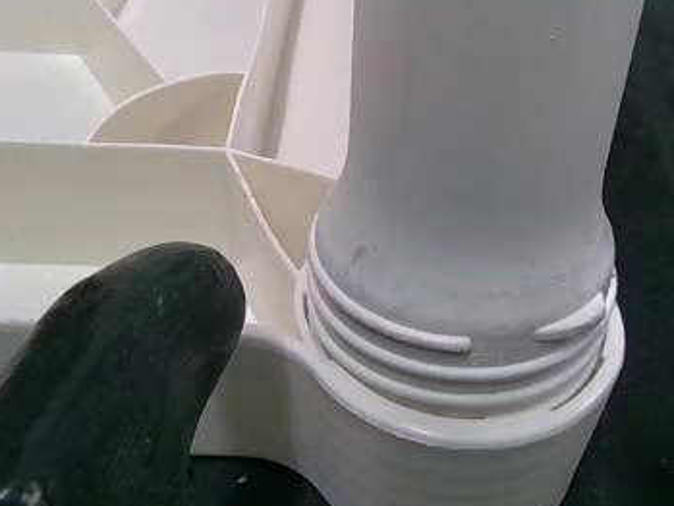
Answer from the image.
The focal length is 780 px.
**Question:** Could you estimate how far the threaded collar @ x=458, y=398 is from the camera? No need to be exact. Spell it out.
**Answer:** One hundred three millimetres.

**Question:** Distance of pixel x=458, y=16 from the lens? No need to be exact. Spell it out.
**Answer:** Seventy-eight millimetres.

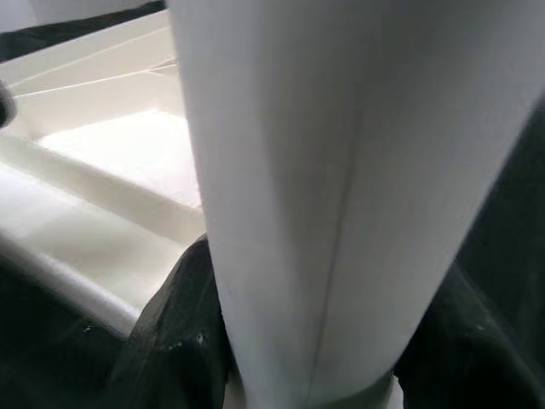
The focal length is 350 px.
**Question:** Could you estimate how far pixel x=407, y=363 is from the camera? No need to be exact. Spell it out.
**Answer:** Sixty-two millimetres.

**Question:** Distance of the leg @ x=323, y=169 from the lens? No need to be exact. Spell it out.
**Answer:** Fifty-two millimetres.

